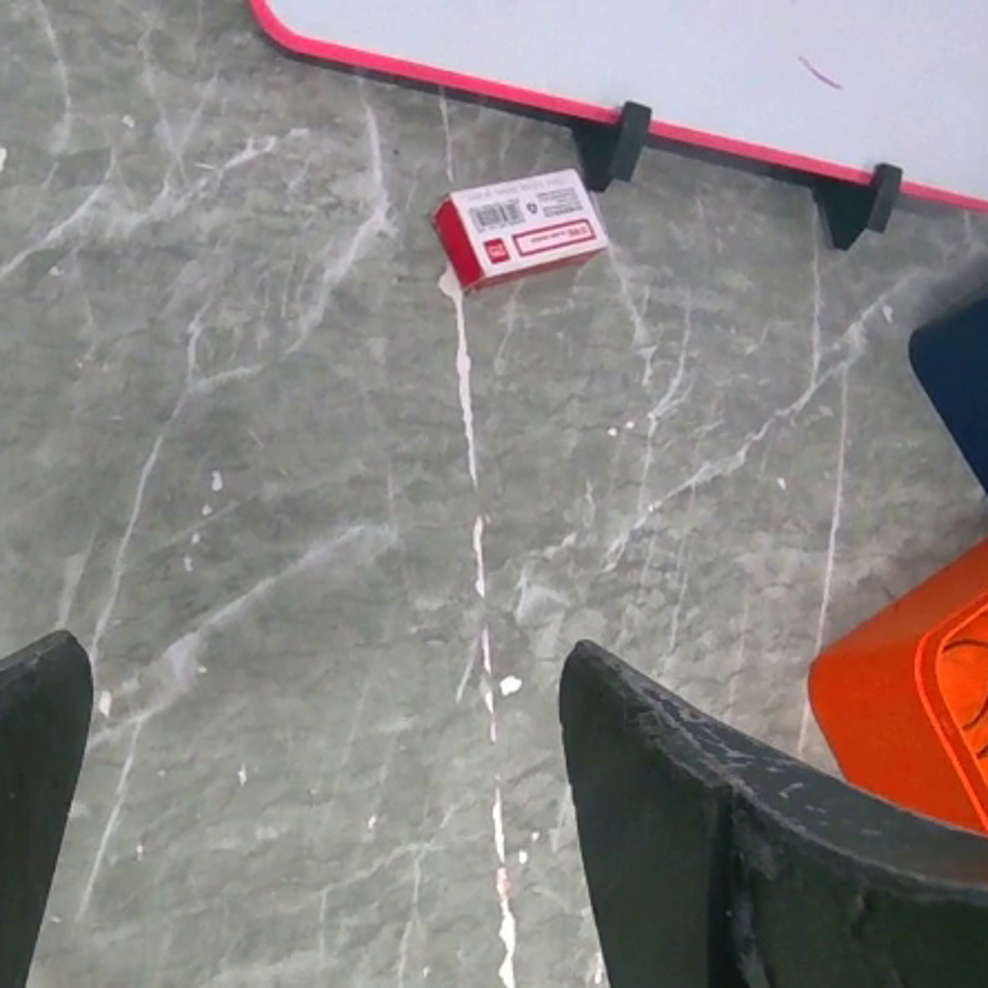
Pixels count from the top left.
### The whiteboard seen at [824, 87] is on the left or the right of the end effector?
Right.

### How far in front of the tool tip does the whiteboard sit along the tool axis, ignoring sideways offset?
Roughly 359 millimetres.

